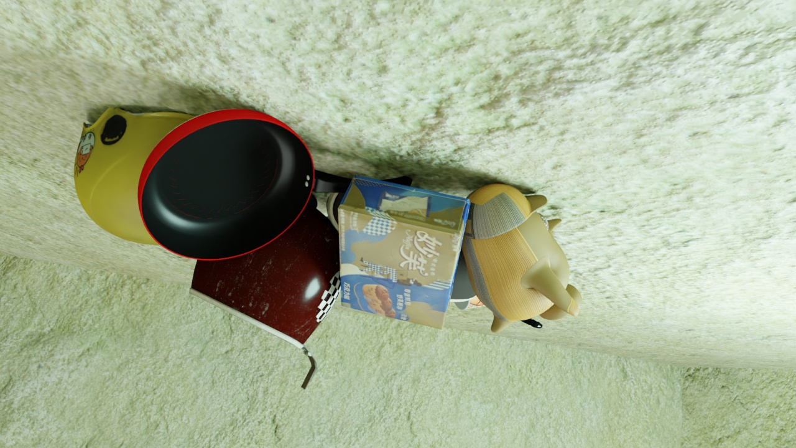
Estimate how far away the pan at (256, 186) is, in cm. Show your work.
Opposite edges: (138, 186), (348, 184)
Actual size across the view: about 26.8 cm
Size in pixels = sqrt((348 - 138)^2 + (186 - 184)^2) = 210 px
Focal length: about 570 px
Depth = focal length * actual size / size in pixels = 570 * 26.8 / 210 = 72.7 cm
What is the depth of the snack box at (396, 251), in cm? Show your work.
Opposite edges: (405, 185), (377, 315)
Actual size across the view: about 18.0 cm
Size in pixels = sqrt((405 - 377)^2 + (315 - 185)^2) = 133 px
Depth = focal length * actual size / size in pixels = 570 * 18.0 / 133 = 77.1 cm
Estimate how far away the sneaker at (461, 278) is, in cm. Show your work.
Opposite edges: (334, 199), (480, 304)
Actual size across the view: about 28.8 cm
Size in pixels = sqrt((480 - 334)^2 + (304 - 199)^2) = 180 px
Depth = focal length * actual size / size in pixels = 570 * 28.8 / 180 = 91.2 cm
